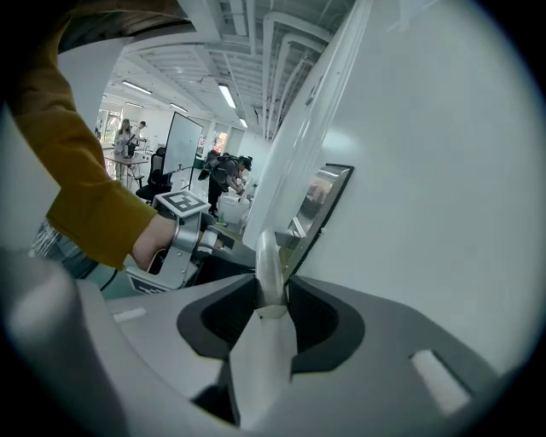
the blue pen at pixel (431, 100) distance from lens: No blue pen in view.
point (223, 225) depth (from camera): 257.4 centimetres.
